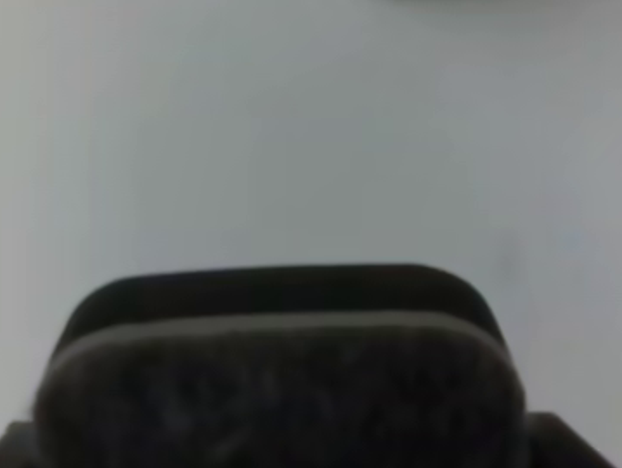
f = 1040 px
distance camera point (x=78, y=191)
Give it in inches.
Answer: Roughly 9.6 inches.
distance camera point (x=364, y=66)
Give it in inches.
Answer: Roughly 9.8 inches.
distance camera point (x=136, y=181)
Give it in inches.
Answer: Roughly 9.7 inches.
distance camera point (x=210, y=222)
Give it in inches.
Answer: Roughly 9.8 inches.
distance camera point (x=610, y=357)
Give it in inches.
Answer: Roughly 10.7 inches.
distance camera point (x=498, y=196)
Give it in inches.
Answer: Roughly 10.2 inches.
